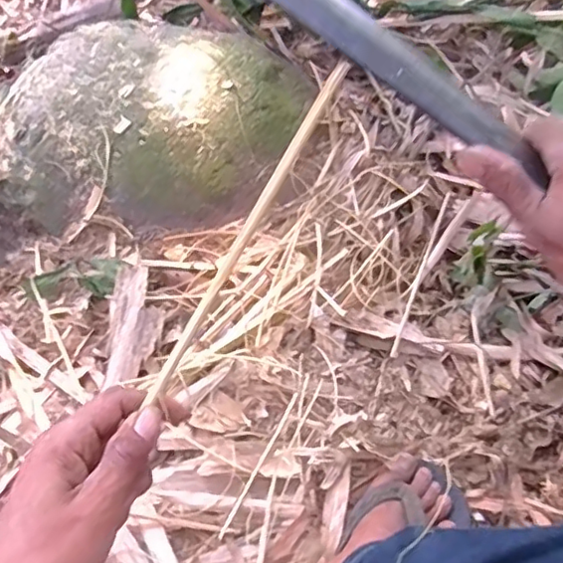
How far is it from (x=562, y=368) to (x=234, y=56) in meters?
0.607

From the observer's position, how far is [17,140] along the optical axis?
0.824 m

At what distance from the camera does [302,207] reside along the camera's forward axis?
85.1 cm

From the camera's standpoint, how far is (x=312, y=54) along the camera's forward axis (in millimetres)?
1094

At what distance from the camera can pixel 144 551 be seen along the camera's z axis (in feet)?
2.095

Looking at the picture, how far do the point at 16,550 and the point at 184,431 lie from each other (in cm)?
45.5

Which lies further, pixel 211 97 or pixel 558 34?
pixel 558 34

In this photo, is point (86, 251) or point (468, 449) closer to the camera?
point (468, 449)

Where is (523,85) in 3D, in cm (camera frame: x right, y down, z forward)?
(41.7, -33.8, 103.0)

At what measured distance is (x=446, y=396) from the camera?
2.317 ft

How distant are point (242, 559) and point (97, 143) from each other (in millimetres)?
562

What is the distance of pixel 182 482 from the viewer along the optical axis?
66.7 centimetres

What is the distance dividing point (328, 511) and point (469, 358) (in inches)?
10.45

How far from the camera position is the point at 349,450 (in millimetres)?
634

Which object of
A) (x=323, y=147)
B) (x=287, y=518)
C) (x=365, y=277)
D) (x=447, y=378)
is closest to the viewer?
(x=287, y=518)

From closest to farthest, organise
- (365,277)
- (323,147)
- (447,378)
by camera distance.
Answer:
(447,378) < (365,277) < (323,147)

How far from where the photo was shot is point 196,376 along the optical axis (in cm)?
73.2

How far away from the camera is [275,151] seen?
84.8cm

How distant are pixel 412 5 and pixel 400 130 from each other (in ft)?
0.780

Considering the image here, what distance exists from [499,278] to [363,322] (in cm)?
19.3

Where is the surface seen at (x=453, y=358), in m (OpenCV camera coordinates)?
(0.214, 0.096, 0.745)

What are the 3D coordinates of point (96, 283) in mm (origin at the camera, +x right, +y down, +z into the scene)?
(-249, 3, 808)
